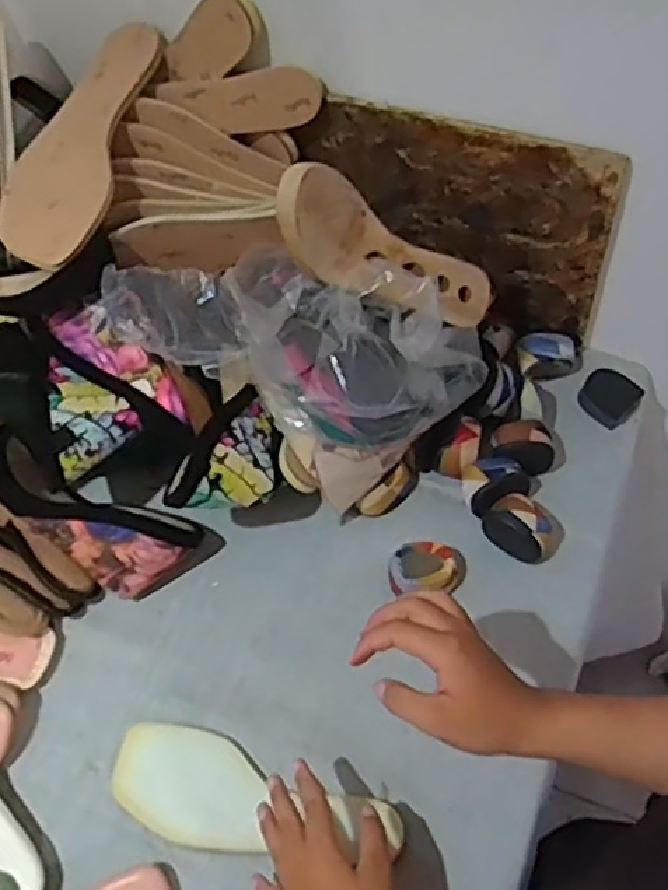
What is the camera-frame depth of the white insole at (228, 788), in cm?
62.8
